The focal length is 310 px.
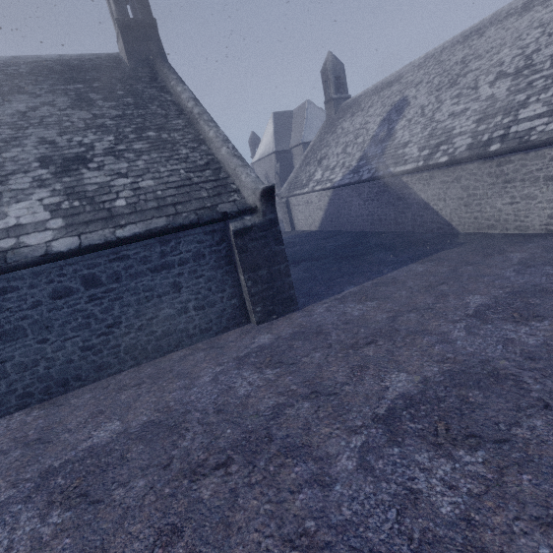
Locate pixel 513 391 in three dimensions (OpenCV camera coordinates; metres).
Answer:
(3.04, 1.47, 3.89)

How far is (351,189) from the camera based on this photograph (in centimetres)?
1818

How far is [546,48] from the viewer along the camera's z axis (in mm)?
10967

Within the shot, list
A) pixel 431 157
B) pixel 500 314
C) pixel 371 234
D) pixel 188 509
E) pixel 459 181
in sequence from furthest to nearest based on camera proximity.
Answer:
pixel 371 234
pixel 431 157
pixel 459 181
pixel 500 314
pixel 188 509

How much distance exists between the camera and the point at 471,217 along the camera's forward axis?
12.0 m

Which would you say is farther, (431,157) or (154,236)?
(431,157)

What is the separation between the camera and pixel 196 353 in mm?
7264

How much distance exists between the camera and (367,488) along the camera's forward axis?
10.3 ft

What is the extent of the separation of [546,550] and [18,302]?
8.30 meters

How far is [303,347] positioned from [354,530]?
3.63 meters

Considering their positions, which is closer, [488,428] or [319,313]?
[488,428]

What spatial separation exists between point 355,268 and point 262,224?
4747 mm

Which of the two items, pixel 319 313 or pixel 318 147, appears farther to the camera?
pixel 318 147

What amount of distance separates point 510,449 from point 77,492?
5114 millimetres

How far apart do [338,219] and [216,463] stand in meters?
18.0

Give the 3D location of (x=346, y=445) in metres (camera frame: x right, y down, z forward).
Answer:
(0.85, 2.03, 3.73)

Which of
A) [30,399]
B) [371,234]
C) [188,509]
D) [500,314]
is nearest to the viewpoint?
[188,509]

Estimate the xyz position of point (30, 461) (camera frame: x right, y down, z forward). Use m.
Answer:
(-3.69, 2.80, 4.91)

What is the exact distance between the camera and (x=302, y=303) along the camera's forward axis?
8.83 meters

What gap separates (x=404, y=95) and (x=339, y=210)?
23.9 ft

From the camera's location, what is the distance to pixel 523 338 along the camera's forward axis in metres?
4.86

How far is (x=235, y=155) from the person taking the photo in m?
8.46

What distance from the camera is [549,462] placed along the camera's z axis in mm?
2919
